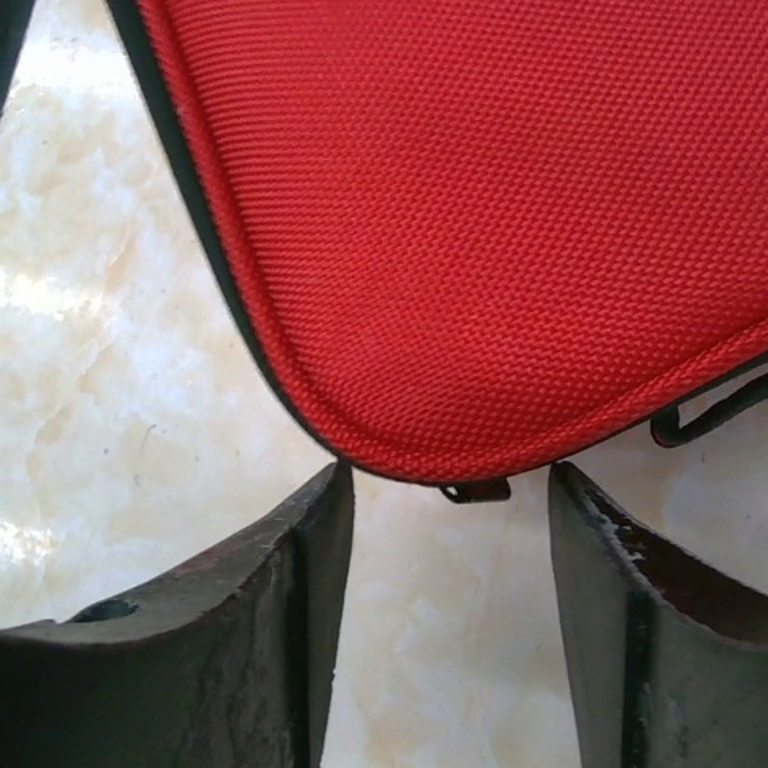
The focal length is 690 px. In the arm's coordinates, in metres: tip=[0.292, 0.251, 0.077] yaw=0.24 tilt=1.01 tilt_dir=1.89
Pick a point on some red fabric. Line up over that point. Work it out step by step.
Red fabric: at (556, 196)
Going straight down, the gripper lands at: (450, 484)
Offset right in the picture ≈ 0.024 m
Offset up in the picture ≈ 0.050 m
Picture right, in the arm's axes = (cos(yaw), sin(yaw)) = (cos(0.24), sin(0.24)) = (0.971, 0.238)
Picture up, in the arm's axes = (-sin(yaw), cos(yaw)) = (-0.238, 0.971)
Move = offset right · picture right + offset up · picture up = 0.024 · (0.971, 0.238) + 0.050 · (-0.238, 0.971) = (0.011, 0.054) m
New position = tip + move = (0.292, 0.251) + (0.011, 0.054) = (0.303, 0.305) m
Length of the move = √(0.011² + 0.054²) = 0.055 m
Lined up already (within 0.02 m)? 0.055 ≥ 0.02, so no
